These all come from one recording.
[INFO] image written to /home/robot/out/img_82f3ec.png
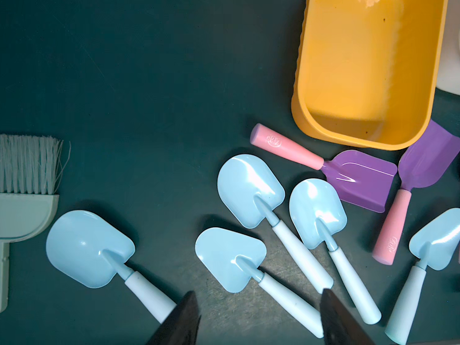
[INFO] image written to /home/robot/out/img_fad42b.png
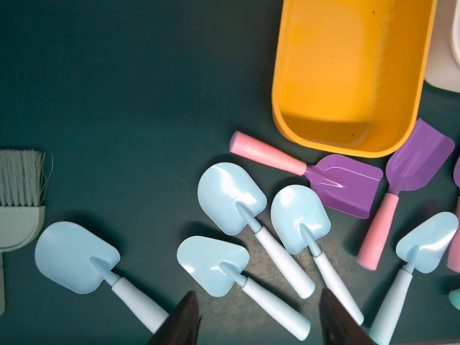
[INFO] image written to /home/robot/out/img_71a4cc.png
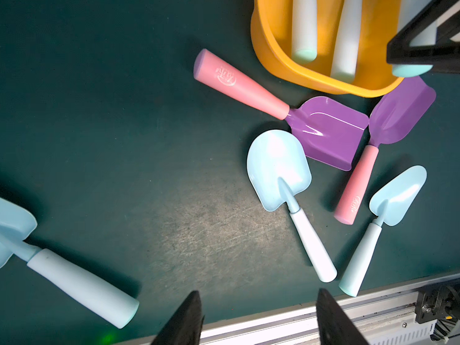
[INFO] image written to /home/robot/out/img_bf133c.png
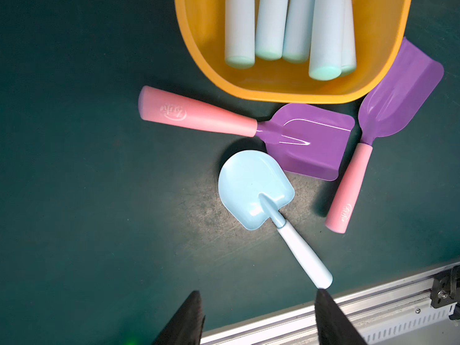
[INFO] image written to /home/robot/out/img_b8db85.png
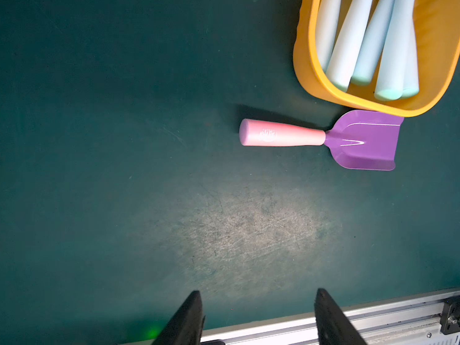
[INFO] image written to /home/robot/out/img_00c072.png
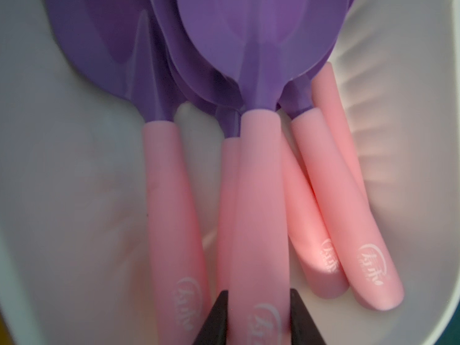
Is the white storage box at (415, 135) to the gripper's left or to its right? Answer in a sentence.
The white storage box at (415, 135) lies to the gripper's right.
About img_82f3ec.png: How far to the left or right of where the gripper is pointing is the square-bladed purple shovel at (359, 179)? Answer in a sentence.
The lateral move that lines the hand up with the square-bladed purple shovel at (359, 179) is 5.4 inches right.
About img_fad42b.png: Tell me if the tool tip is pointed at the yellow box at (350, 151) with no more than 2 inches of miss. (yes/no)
No.
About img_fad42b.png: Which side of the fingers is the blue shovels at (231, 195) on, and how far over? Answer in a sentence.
Compared with the fingertips, the blue shovels at (231, 195) sit off to the side by 1.5 inches left.
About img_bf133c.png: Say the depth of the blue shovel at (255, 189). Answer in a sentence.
From the lens, the blue shovel at (255, 189) is about 9.1 inches away.
